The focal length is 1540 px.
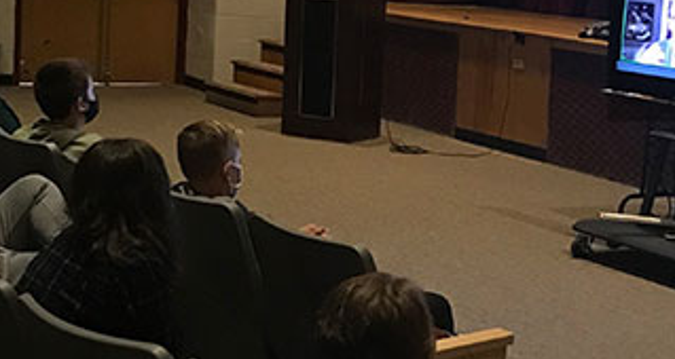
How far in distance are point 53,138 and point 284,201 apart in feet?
10.4

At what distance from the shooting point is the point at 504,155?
32.9ft

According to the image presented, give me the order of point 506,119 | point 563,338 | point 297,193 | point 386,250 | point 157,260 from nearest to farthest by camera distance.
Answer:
point 157,260 → point 563,338 → point 386,250 → point 297,193 → point 506,119

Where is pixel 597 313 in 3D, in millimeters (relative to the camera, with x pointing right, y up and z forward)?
(1017, -526, 6081)

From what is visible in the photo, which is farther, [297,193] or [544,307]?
[297,193]

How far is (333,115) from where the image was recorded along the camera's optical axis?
10308 mm

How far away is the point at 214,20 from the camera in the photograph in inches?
492

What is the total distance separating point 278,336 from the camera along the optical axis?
3732 mm

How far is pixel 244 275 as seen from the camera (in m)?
3.77

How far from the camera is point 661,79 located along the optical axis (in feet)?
23.5

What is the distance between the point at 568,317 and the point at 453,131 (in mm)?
4784

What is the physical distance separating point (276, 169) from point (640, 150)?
2.13 meters

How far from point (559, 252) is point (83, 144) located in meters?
2.93

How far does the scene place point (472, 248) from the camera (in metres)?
7.16

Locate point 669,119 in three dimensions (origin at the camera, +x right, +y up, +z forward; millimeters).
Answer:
(1743, 317, 8180)

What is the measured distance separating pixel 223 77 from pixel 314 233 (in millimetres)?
8904

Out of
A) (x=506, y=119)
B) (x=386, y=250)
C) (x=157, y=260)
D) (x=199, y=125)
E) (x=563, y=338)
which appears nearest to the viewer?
(x=157, y=260)

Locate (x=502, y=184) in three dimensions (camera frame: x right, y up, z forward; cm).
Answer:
(95, -3, 894)

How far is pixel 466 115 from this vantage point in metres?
10.6

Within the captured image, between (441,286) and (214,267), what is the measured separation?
2.64m

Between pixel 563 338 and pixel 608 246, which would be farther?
pixel 608 246

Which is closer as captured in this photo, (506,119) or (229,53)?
(506,119)

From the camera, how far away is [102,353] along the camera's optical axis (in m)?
2.49
